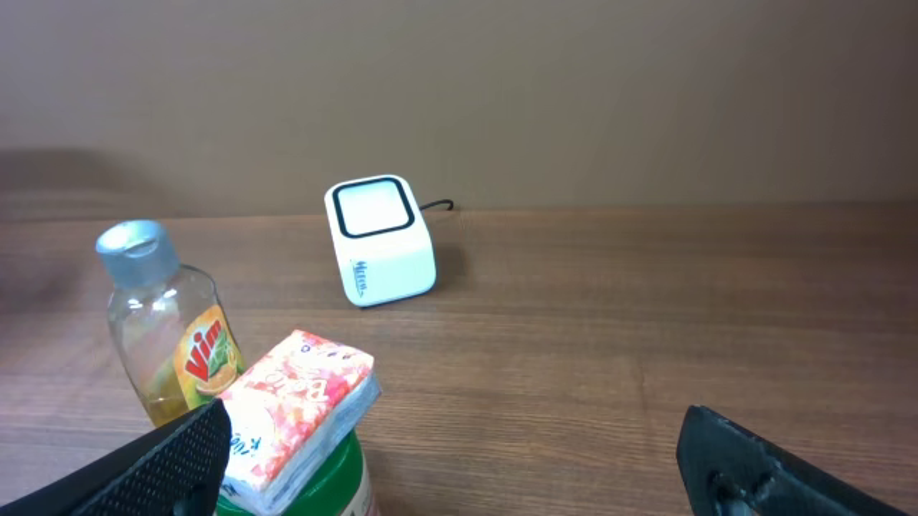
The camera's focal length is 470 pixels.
I need to move sideways to line up with the bottle seen at (177, 349), and the move is fifteen centimetres left.
Distance from the claw tips to the white cube scanner is estimated at thirty-five centimetres.
The gripper's remaining advance to be level with the bottle seen at (177, 349) is thirteen centimetres.
